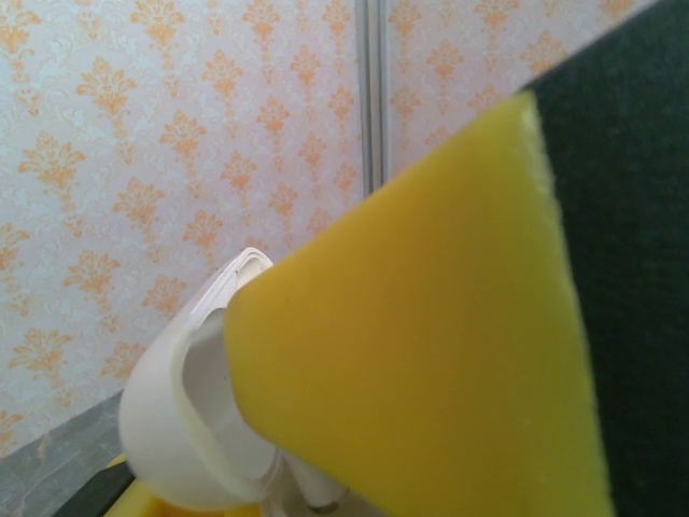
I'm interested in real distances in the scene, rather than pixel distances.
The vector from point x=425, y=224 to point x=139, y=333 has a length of 57.1 centimetres.
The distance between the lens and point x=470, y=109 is 63.2 centimetres.
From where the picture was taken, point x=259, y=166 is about 60.6 centimetres away.
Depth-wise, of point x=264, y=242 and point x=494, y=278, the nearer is point x=494, y=278.
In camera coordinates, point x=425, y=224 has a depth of 3.0 centimetres.
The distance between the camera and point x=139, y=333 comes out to 53.0 centimetres.
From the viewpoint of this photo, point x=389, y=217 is 3.3 centimetres away.
